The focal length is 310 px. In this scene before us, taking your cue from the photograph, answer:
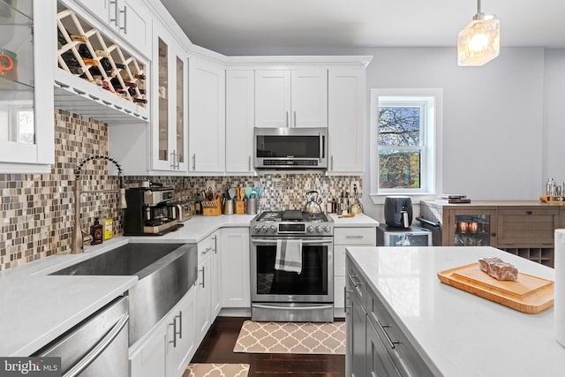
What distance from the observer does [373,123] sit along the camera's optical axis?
11.7 feet

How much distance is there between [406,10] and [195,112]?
215 centimetres

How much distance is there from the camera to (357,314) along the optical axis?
1573mm

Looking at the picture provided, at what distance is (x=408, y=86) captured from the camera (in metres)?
3.59

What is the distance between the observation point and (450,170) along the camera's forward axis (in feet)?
11.9

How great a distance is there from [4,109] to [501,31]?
414cm

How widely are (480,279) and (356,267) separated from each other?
0.56 metres

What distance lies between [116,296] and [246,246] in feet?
5.70

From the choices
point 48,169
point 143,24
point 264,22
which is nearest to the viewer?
point 48,169

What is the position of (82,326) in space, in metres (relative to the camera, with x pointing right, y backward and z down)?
(-0.63, -0.98, 0.43)

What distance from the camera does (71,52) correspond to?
1.45 m

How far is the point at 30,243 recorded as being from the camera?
5.09 ft

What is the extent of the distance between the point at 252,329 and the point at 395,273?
1.81 meters

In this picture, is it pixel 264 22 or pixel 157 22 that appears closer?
pixel 157 22

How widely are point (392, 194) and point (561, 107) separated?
7.27 feet

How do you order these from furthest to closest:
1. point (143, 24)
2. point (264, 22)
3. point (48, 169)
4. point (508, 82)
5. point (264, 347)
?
point (508, 82) → point (264, 22) → point (264, 347) → point (143, 24) → point (48, 169)

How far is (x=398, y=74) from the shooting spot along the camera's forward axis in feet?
11.8

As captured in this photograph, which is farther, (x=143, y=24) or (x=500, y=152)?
(x=500, y=152)

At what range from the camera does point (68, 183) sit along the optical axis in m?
1.84

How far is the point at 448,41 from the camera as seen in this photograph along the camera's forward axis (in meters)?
3.43

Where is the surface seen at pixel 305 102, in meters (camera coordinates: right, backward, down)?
(0.23, -3.21, -0.88)

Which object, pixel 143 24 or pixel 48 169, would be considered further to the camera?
pixel 143 24

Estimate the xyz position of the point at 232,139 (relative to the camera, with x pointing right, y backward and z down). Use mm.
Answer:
(-520, -3236, -515)
